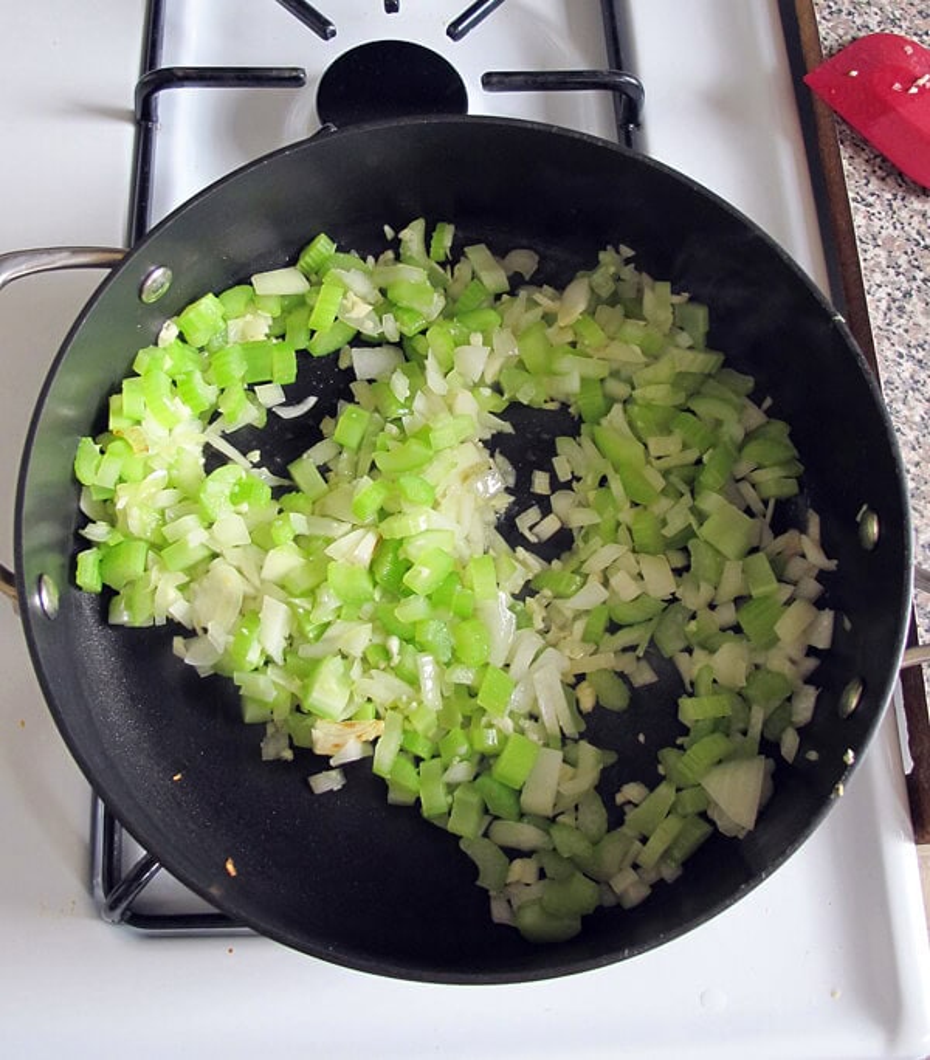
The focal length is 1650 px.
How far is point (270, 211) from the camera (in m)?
0.68
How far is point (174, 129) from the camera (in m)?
0.70
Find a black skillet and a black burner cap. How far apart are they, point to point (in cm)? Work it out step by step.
Black skillet: at (351, 831), depth: about 65.7 cm
Black burner cap: at (389, 84), depth: about 68.6 cm
Difference in the image plane: about 30.6 cm
Depth difference = 68.6 - 65.7 = 2.9 cm
Distance = sqrt(difference in the image plane^2 + depth difference^2) = sqrt(30.6^2 + 2.9^2) = 30.7 cm
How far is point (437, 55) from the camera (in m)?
0.70
